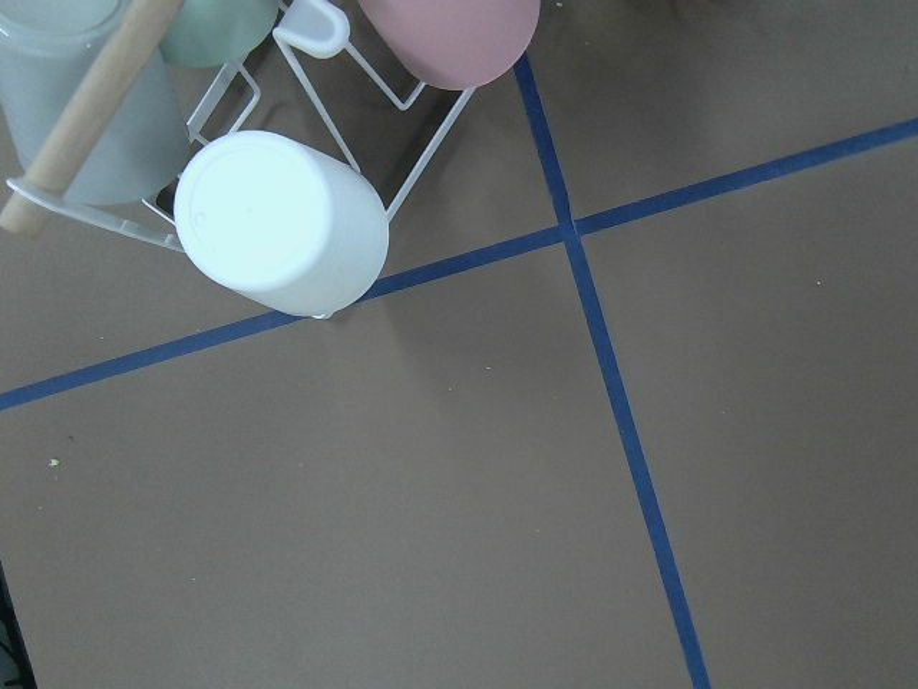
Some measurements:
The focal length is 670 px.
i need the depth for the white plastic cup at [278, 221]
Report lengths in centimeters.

23.5

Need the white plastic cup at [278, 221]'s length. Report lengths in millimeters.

87

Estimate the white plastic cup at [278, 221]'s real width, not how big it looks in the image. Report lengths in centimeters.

5.7

